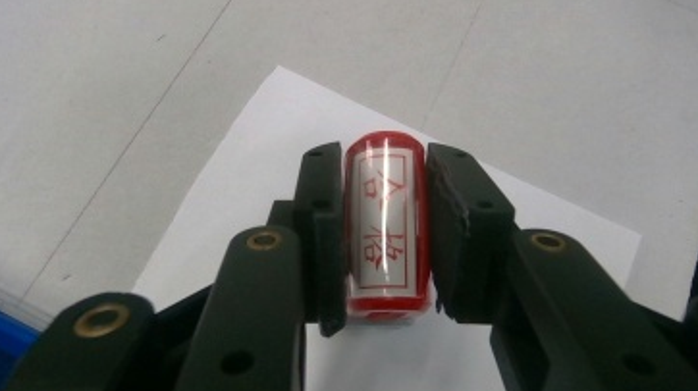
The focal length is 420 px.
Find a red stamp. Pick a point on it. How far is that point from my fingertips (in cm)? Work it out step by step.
Where the fingertips would meet: at (373, 201), depth ≈ 10.8 cm
Red stamp: at (386, 228), depth ≈ 10.3 cm
Forward = object depth - fingertip depth = 10.3 - 10.8 = -0.5 cm
Right of the fingertips ≈ 0.3 cm
Down from the fingertips ≈ 0.7 cm
Straight-line distance = √(forward² + right² + down²) = √((-0.5)² + 0.3² + 0.7²) = 0.9 cm
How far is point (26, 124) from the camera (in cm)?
14.7
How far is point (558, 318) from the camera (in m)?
0.061
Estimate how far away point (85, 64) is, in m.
0.155
